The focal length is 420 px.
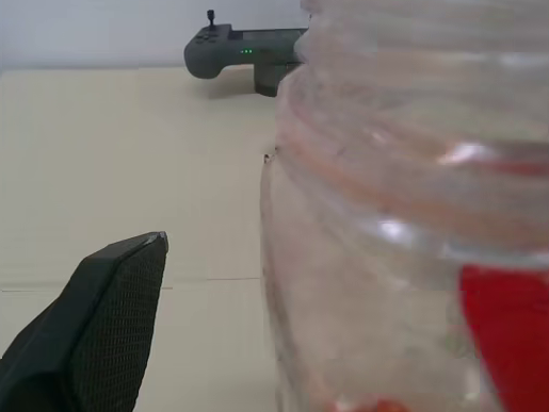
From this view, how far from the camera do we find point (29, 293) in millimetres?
229

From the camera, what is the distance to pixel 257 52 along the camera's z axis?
44.0cm

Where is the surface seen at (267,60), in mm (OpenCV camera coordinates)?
(-7, -154, 443)

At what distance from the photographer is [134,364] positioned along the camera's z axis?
0.078 meters

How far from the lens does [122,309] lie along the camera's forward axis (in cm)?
7.4

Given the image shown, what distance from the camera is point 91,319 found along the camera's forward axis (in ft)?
0.210

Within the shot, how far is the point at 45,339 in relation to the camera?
0.061 meters

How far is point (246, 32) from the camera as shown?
1.602 ft

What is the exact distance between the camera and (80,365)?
0.060 m

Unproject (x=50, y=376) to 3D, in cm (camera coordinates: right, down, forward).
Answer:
(-3.1, 2.3, 5.7)

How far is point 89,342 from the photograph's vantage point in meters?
0.063
